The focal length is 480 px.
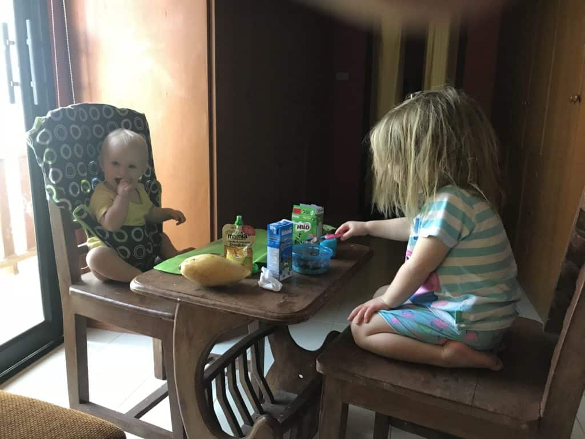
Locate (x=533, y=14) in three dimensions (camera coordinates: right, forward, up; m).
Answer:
(1.58, 3.18, 1.35)

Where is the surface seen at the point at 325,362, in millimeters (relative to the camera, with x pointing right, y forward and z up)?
(72, 1035, -305)

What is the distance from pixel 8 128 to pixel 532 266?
9.14ft

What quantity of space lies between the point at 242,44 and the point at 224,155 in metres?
0.54

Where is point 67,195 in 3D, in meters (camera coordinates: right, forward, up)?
(-0.68, 1.45, 0.07)

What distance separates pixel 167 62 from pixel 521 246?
238cm

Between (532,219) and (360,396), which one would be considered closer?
(360,396)

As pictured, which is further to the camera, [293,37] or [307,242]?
[293,37]

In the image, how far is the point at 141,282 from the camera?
1121 millimetres

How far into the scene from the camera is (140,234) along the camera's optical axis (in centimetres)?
161

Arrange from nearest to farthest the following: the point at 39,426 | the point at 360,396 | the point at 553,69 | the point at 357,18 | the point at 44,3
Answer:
the point at 39,426, the point at 360,396, the point at 44,3, the point at 553,69, the point at 357,18

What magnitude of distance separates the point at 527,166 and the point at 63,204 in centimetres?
267

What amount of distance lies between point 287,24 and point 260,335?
2021 millimetres

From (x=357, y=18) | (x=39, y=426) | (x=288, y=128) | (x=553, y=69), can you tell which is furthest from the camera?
(x=357, y=18)

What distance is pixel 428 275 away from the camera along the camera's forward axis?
1.07 m

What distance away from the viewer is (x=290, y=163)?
3.19 meters

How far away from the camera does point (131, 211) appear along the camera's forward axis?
5.19ft

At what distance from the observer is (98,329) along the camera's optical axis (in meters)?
2.30

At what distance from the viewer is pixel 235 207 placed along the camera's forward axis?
7.54ft

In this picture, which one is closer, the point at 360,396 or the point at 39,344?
the point at 360,396

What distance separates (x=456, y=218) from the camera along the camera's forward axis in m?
1.04

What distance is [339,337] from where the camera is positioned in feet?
3.79

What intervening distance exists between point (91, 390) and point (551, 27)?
9.67ft
